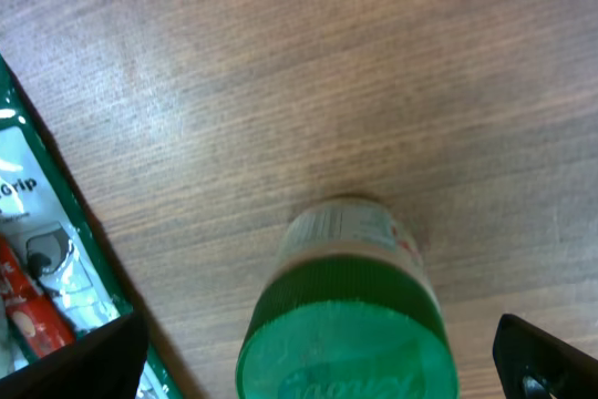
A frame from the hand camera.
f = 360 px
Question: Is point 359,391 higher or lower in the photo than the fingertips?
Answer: lower

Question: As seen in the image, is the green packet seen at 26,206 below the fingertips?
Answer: no

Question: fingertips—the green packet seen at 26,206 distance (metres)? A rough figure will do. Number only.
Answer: 0.17

